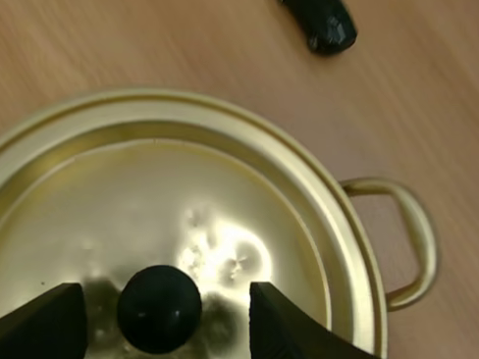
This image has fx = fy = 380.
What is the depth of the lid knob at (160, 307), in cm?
11.5
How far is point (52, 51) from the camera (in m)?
0.229
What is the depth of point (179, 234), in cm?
14.5
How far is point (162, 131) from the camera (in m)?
0.158
